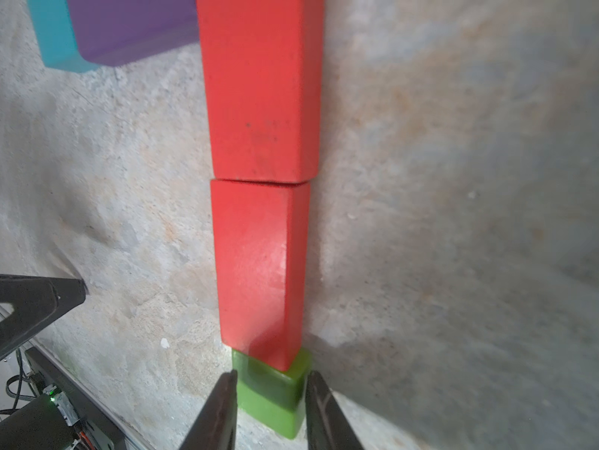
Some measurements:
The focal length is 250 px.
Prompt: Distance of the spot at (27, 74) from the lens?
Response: 13.2 cm or so.

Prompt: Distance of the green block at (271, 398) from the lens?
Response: 9.2 cm or so.

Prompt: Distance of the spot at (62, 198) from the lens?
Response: 15.3 cm or so.

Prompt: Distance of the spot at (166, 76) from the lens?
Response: 9.2 cm or so.

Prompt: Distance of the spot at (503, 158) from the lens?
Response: 6.3 cm or so.

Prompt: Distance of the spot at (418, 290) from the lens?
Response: 7.7 cm or so.

